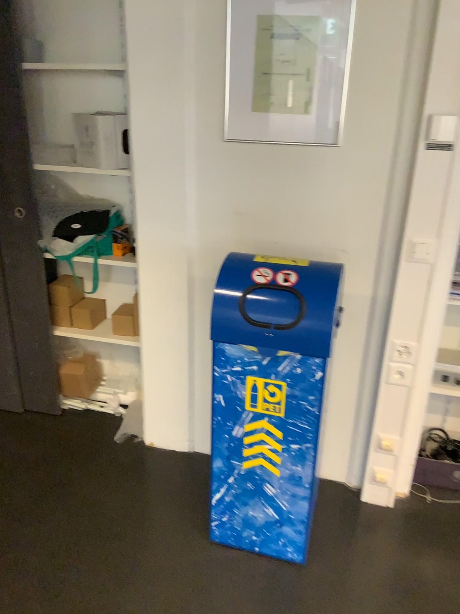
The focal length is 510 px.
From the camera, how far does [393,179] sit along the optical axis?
68.8 inches

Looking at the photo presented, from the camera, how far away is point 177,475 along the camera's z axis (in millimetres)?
2256

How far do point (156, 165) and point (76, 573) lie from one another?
149cm

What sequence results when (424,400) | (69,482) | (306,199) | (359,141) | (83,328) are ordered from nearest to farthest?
1. (359,141)
2. (306,199)
3. (424,400)
4. (69,482)
5. (83,328)

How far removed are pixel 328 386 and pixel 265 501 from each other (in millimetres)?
545

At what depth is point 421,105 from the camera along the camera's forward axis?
5.21 feet

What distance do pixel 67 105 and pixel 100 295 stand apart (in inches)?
35.3

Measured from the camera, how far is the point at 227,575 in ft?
5.86

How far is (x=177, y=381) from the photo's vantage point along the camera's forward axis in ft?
7.40

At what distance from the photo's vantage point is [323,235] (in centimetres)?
188

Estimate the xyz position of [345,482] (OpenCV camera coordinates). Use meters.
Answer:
(0.50, 0.79, 2.21)

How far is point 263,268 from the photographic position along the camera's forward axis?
158 centimetres

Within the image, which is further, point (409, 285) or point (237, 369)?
point (409, 285)

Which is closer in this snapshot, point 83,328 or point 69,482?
point 69,482

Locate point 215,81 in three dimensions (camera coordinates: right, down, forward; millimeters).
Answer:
(-47, -765, 1786)

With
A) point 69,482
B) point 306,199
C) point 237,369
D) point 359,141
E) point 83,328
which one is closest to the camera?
point 237,369

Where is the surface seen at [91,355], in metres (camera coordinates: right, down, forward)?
(-0.74, 0.29, 2.74)

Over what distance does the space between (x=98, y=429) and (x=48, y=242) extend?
3.10 feet

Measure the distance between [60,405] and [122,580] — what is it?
1136mm

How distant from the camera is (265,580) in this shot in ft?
5.82

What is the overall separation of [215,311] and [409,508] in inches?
49.8

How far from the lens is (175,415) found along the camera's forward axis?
2328mm

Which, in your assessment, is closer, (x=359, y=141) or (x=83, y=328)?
(x=359, y=141)
